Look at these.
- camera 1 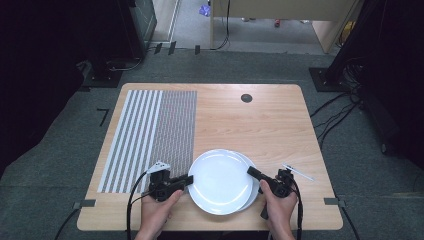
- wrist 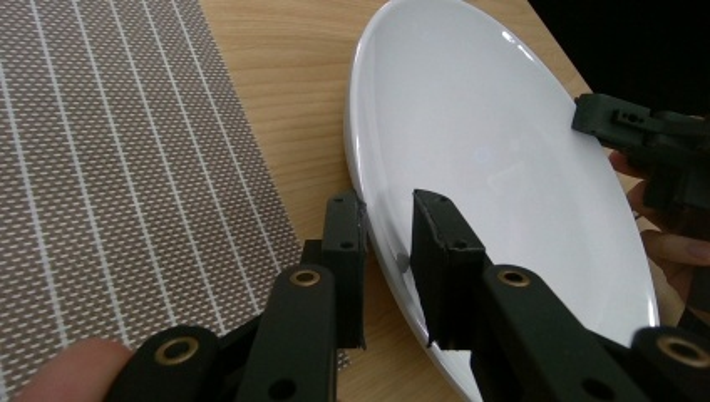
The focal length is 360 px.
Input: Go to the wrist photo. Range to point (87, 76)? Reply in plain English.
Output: About 5.0 inches.
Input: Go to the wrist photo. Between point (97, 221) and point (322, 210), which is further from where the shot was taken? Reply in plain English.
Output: That would be point (322, 210).
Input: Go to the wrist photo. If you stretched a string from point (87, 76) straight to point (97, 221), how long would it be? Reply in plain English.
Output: Roughly 2.2 inches.
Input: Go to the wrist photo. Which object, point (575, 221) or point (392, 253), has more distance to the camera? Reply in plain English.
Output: Point (575, 221).
